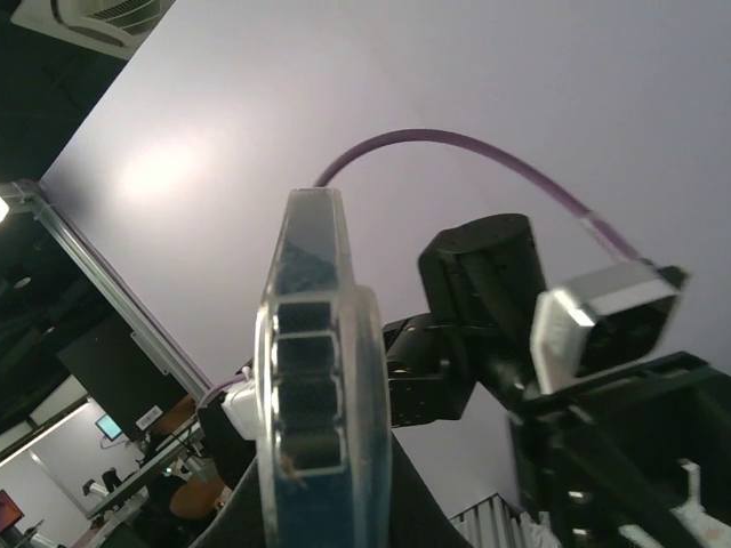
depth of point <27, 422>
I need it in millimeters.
4045 millimeters

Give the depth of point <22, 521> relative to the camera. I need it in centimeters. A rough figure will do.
297 centimeters

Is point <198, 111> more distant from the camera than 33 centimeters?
yes

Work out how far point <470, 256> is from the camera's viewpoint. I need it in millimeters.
288 millimeters

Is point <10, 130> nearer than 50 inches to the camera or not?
no

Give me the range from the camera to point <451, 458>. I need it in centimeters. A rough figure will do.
84 centimeters

